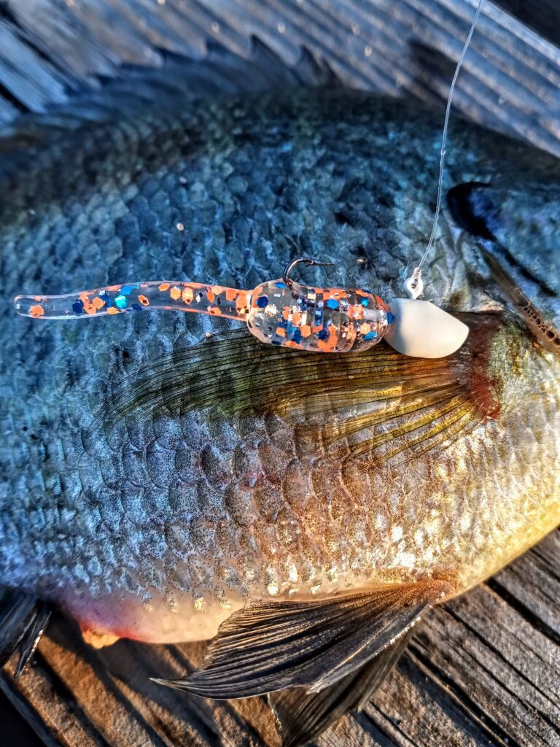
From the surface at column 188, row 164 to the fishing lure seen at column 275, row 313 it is 3.2 centimeters.
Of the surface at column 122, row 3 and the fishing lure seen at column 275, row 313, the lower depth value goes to the fishing lure seen at column 275, row 313.
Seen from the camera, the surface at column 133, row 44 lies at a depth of 12.1 centimeters.
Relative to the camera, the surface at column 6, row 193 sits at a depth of 10.3 centimeters.
